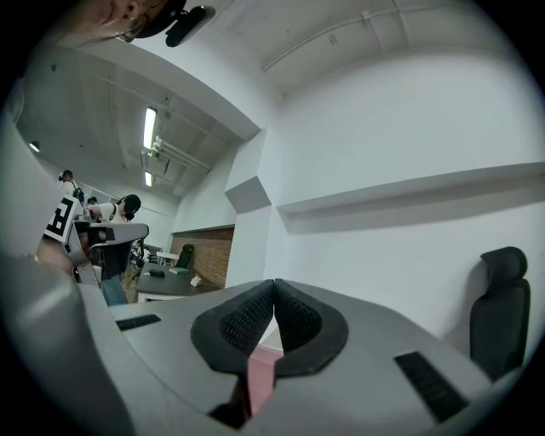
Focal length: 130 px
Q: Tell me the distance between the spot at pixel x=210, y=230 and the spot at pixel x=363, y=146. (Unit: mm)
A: That's roughly 2081 mm.
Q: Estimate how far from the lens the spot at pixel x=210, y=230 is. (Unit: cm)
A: Its depth is about 190.1 cm.
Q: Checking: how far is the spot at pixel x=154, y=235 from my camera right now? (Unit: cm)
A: Somewhere near 426.4 cm.
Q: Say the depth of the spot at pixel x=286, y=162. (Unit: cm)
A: It's roughly 89.4 cm from the lens.
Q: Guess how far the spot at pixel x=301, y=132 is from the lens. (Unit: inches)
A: The depth is 35.3 in.
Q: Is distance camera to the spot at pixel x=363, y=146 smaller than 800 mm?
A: yep
